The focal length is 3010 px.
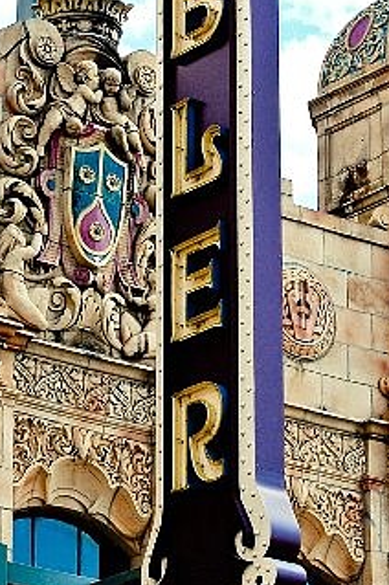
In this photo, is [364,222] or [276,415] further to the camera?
[364,222]

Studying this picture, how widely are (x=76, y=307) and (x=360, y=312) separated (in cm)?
401

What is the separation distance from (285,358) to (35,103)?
12.5 feet

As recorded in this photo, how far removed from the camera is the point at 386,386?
3191cm

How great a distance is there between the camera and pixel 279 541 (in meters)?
25.5

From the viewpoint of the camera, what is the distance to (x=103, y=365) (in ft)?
96.7

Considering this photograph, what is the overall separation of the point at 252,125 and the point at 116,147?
353 cm

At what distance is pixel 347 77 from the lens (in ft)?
111

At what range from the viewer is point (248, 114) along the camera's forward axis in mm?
27021

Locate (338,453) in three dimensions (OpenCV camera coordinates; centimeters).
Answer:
(149, 168, 3132)

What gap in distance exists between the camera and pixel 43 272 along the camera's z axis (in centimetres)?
2946

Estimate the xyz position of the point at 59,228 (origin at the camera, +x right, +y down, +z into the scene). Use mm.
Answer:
(-1334, -635, 29727)

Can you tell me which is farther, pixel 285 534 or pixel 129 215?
pixel 129 215

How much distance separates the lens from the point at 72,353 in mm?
29237

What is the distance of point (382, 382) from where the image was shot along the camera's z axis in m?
32.0

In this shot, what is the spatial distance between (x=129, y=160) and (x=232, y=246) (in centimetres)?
387

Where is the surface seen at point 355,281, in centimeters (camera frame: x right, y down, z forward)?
(172, -12, 3230)

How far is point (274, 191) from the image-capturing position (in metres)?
26.9

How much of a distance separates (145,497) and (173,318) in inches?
115

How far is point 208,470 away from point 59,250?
4162mm
